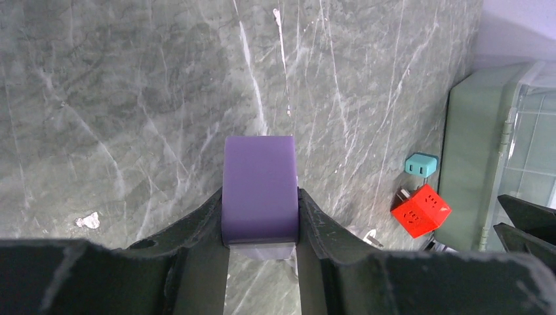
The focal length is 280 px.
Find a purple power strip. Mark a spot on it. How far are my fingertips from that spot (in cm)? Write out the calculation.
Where the fingertips would meet: pixel (265, 192), depth ~ 14.9 cm
Purple power strip: pixel (260, 189), depth ~ 11.5 cm
Ahead = object depth - fingertip depth = 11.5 - 14.9 = -3.4 cm
Right of the fingertips ~ -0.1 cm
Down from the fingertips ~ -0.5 cm
Straight-line distance = sqrt(ahead**2 + right**2 + down**2) = sqrt((-3.4)**2 + (-0.1)**2 + (-0.5)**2) = 3.4 cm
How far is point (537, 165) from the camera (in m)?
0.505
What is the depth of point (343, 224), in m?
0.393
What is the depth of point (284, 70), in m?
0.256
